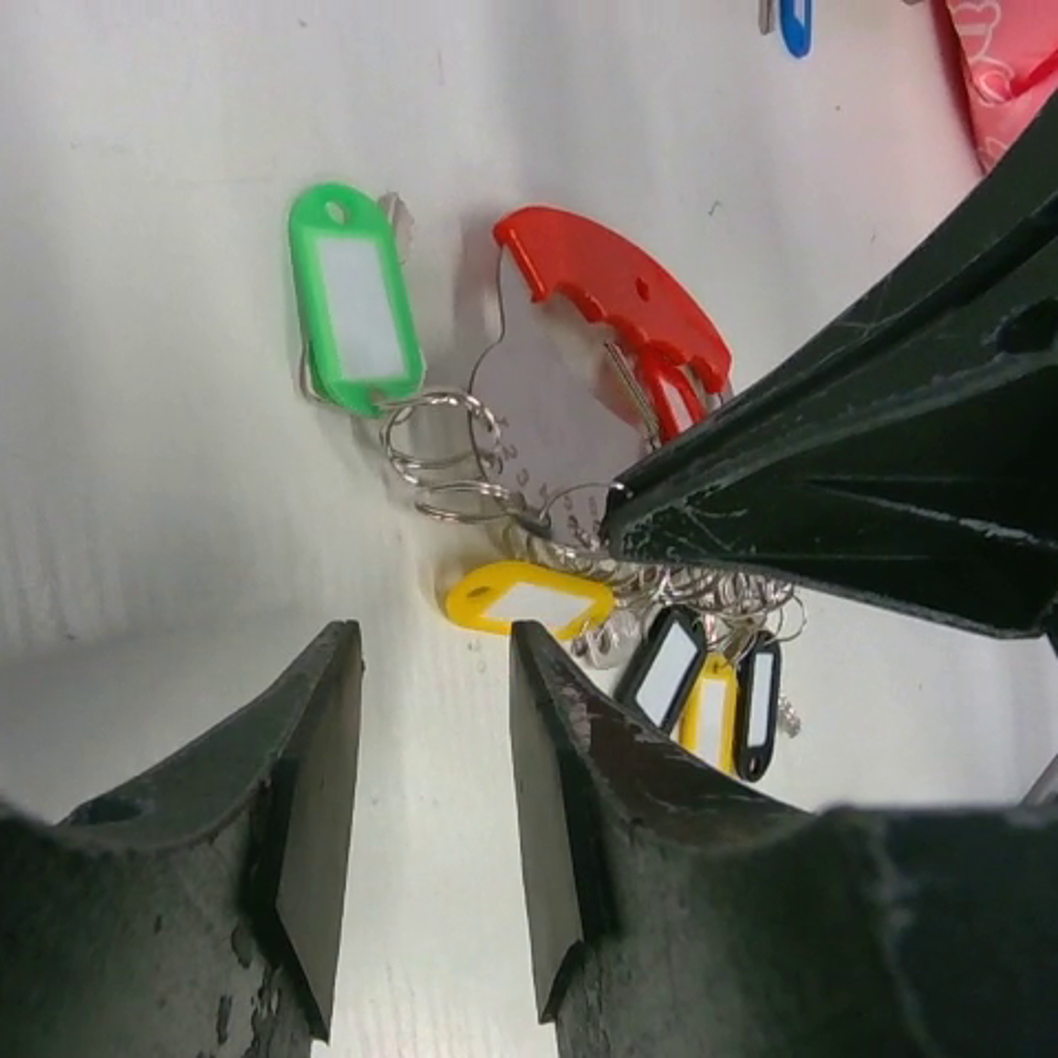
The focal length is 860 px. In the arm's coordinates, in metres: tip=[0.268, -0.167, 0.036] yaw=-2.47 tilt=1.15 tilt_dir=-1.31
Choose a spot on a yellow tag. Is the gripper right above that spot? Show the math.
Yellow tag: at (532, 596)
Where the gripper would land: (332, 637)
Error right in the image ≈ 0.044 m
Error up in the image ≈ 0.009 m
Image right, in the arm's axes = (cos(yaw), sin(yaw)) = (cos(-2.47), sin(-2.47)) = (-0.783, -0.622)
Image up, in the arm's axes = (-sin(yaw), cos(yaw)) = (0.622, -0.783)
Move = error right * image right + error up * image up = 0.044 * (-0.783, -0.622) + 0.009 * (0.622, -0.783) = (-0.029, -0.034) m
New position = tip + move = (0.268, -0.167) + (-0.029, -0.034) = (0.239, -0.201) m
Length of the move = sqrt((-0.029)^2 + (-0.034)^2) = 0.045 m
Lined up (within 0.02 m)? 0.045 >= 0.02, so no
